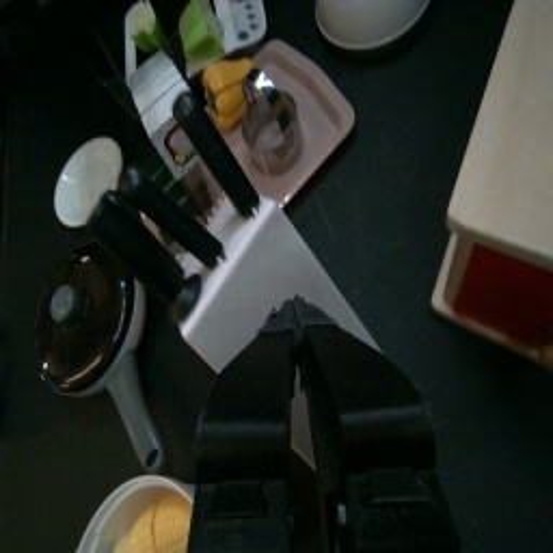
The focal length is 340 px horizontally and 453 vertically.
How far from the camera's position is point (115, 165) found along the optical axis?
1.367ft

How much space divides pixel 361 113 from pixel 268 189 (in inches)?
4.37

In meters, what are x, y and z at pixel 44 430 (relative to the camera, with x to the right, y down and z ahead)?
(-0.237, 0.119, 0.340)

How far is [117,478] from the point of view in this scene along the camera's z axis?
0.300 metres

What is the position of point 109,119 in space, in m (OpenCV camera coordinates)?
(-0.237, -0.163, 0.471)

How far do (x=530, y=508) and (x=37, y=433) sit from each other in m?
0.423

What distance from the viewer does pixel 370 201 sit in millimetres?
310

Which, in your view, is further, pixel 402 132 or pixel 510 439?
pixel 402 132

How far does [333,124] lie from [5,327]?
0.423m

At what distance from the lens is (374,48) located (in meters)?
0.349

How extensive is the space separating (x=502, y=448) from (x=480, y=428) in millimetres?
14

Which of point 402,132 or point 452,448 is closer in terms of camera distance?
point 452,448

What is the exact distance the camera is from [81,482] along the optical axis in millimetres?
309

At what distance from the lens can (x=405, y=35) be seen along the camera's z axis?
0.348 meters

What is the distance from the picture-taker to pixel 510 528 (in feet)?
0.688

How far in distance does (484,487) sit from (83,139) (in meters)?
0.543

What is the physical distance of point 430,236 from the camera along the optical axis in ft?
0.930

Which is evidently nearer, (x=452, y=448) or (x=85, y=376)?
(x=452, y=448)

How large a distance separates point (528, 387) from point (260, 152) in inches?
9.97

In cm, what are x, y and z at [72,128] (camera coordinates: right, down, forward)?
(-30.1, -16.0, 49.2)

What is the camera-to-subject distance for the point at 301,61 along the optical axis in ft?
1.211
